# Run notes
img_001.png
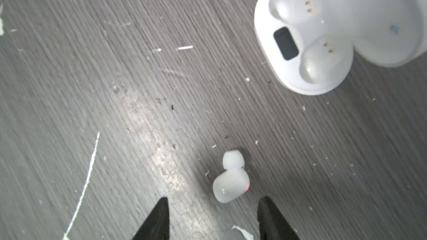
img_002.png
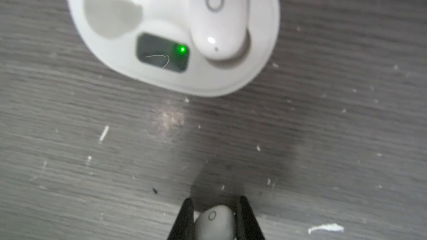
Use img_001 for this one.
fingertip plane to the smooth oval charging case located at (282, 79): 3 cm.
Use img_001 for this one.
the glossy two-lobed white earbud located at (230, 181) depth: 12 cm.
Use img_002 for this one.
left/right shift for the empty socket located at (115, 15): 3 cm to the left.
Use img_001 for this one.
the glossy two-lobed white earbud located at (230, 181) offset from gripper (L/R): 1 cm to the right.
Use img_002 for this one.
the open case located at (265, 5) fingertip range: 8 cm.
